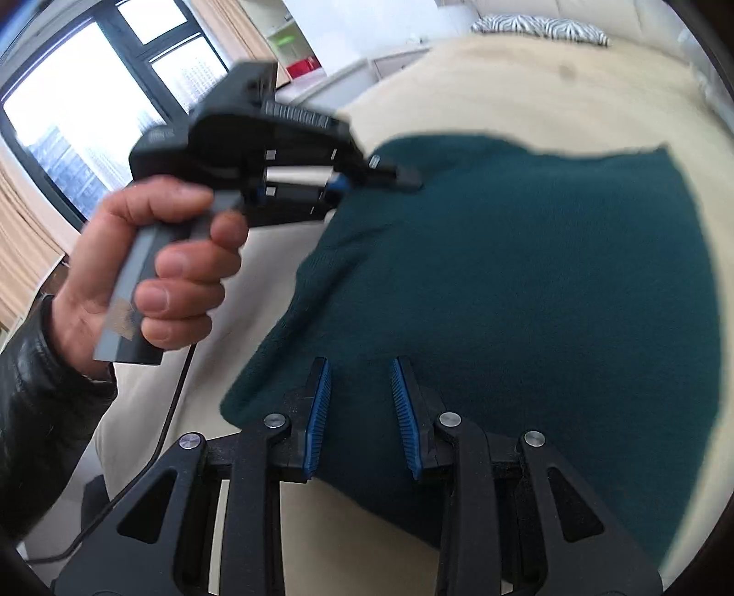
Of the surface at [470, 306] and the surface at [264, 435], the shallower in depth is the surface at [264, 435].
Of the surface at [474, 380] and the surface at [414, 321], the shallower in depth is the surface at [474, 380].
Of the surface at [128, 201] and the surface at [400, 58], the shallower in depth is the surface at [128, 201].
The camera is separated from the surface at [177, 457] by 5.8 cm.
